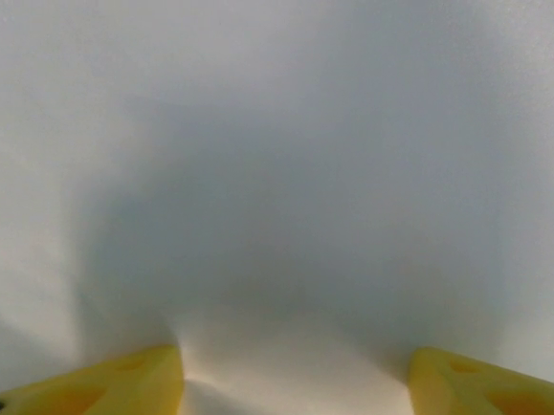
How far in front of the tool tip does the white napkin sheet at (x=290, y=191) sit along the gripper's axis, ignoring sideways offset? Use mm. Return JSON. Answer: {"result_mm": 10}
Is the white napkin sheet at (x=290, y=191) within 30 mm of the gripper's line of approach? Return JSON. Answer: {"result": false}
